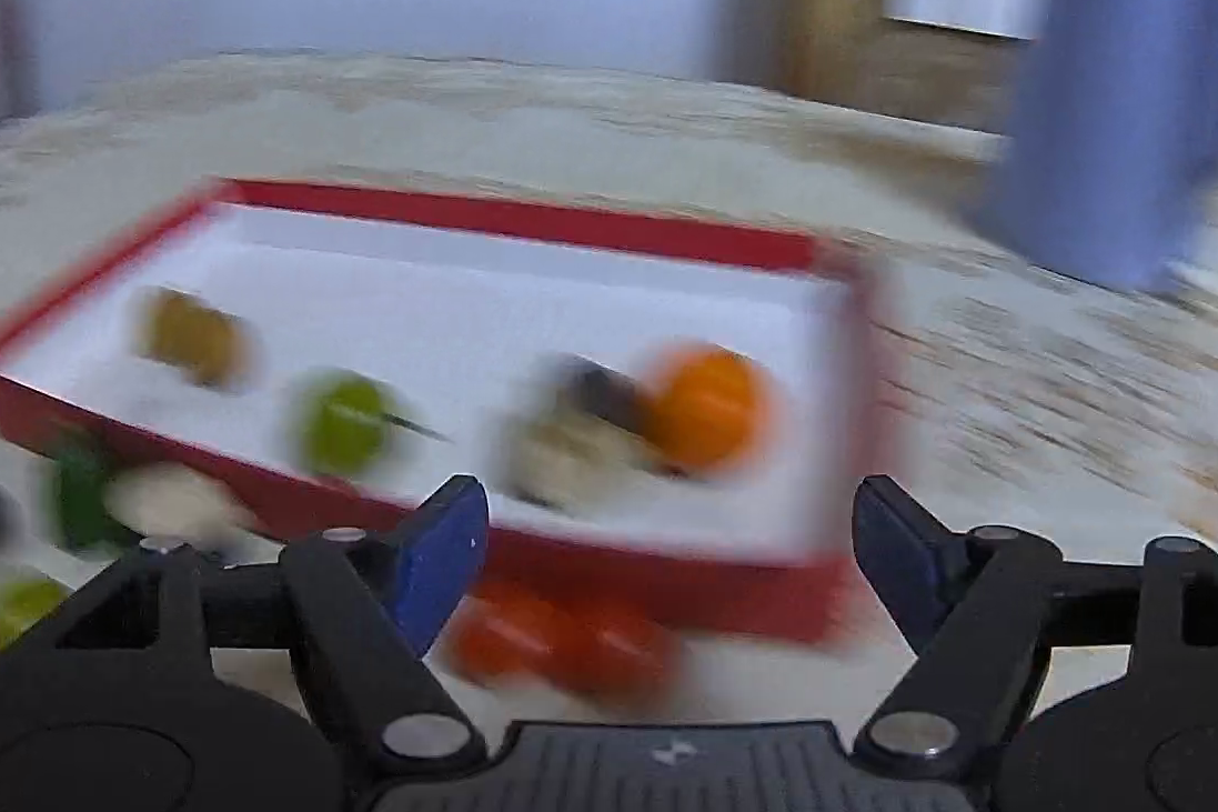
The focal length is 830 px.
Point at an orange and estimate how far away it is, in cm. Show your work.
Pixel: (708, 407)
Opposite edges: (710, 346), (710, 470)
Size in the image = 470 - 346 = 124 px
Physical size ≈ 3.8 cm
Distance = focal length × physical size / size in the image = 830 × 3.8 / 124 = 25.4 cm
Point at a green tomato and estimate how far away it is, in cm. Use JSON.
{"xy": [350, 412], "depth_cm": 22.1}
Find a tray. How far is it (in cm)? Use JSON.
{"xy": [455, 301], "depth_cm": 34.3}
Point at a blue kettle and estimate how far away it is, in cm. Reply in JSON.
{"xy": [1189, 51], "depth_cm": 35.1}
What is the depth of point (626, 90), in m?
0.679
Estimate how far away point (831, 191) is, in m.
0.497
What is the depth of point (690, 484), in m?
0.255
